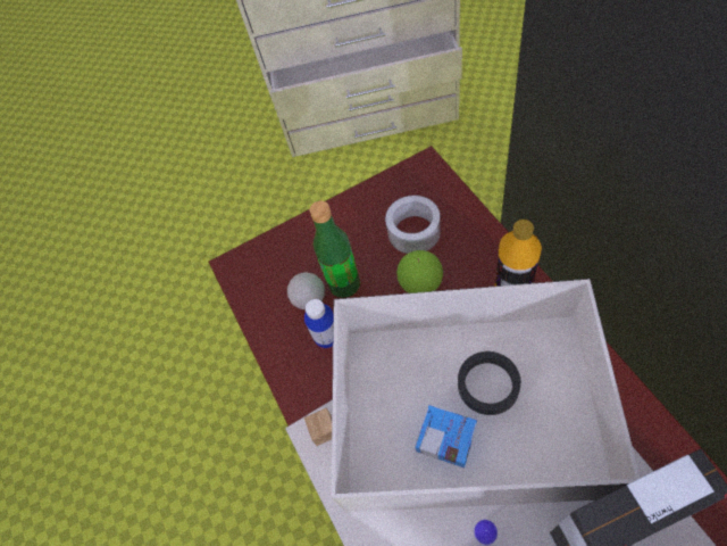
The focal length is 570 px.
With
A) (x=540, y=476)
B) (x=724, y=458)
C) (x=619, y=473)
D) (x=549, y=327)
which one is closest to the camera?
(x=619, y=473)

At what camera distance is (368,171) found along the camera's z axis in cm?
205.6

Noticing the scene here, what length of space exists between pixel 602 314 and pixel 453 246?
0.531 meters

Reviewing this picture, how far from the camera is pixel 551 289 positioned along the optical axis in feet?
2.899

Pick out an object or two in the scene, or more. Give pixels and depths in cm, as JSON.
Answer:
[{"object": "bottle", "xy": [518, 256], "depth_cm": 88.8}, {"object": "ball", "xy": [485, 531], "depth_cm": 78.9}]

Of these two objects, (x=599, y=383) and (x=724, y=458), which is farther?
(x=724, y=458)

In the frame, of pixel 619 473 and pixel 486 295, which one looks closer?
pixel 619 473

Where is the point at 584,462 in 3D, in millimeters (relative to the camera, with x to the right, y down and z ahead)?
(332, 284, 844)

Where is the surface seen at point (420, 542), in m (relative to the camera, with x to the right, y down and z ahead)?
(0.084, 0.390, 0.824)

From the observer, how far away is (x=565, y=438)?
86.6cm

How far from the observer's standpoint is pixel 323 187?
2.047 metres

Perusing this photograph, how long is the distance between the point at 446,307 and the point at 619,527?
0.412m

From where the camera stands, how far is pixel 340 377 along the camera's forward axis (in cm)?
87.7

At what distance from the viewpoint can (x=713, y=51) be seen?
2.461 feet

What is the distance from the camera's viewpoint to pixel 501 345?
3.143ft

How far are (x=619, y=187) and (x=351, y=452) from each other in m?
0.698

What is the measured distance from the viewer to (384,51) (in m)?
1.964

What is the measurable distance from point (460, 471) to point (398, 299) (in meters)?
0.279
